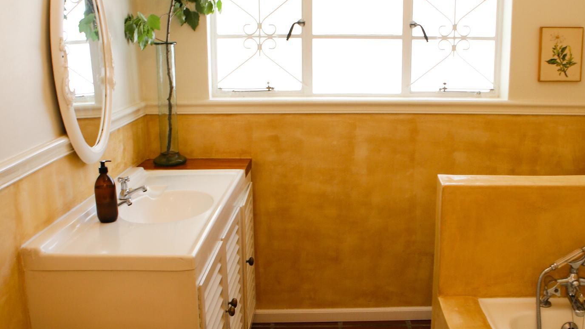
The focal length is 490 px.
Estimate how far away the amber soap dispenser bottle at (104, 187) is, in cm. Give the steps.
Endpoints: (101, 160), (109, 223)
Real size ≈ 22.0 cm
Size in pixels = √((109 - 101)² + (223 - 160)²) = 64 px
Distance = focal length × real size / size in pixels = 490 × 22.0 / 64 = 168.4 cm
